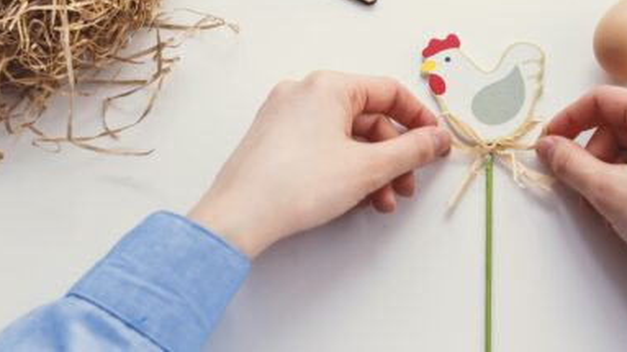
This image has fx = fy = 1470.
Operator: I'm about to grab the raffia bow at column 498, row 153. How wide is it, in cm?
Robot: Roughly 5cm.
